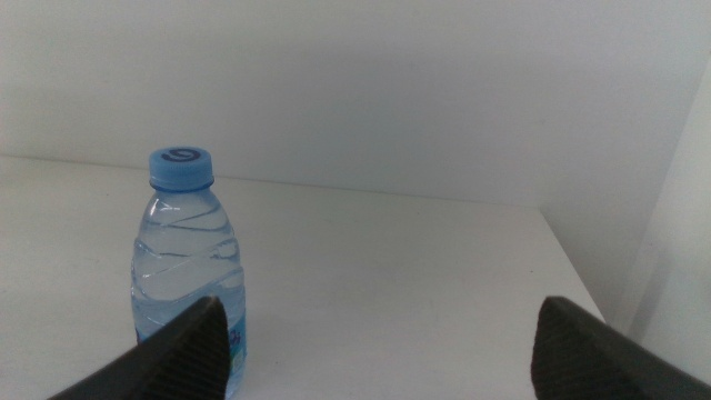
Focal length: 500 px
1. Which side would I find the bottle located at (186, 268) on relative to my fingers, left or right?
Left
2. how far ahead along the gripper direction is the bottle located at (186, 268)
Approx. 144 mm
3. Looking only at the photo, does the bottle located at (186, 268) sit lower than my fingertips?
No
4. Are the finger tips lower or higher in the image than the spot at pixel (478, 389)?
Higher
